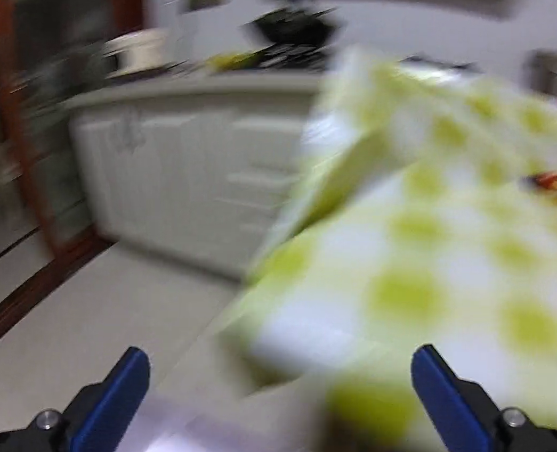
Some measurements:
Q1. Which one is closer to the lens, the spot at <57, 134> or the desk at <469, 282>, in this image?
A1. desk at <469, 282>

